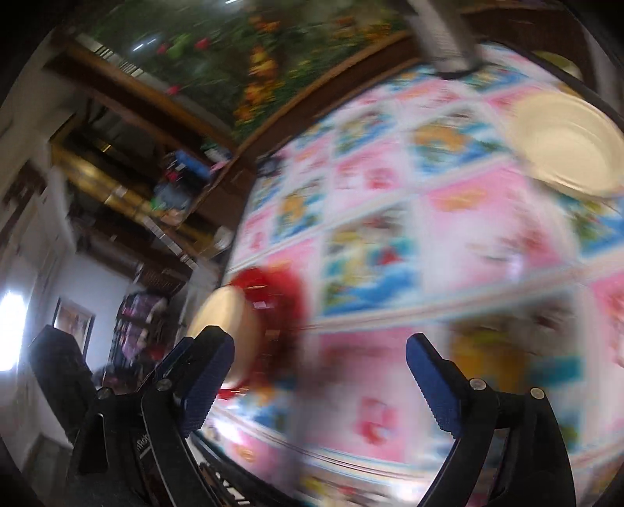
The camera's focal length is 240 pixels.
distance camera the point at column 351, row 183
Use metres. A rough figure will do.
Maybe 0.4 m.
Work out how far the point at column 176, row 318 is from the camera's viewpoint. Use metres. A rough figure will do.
About 3.3 m.
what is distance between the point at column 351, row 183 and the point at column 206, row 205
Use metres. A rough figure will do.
Somewhere around 1.6 m.
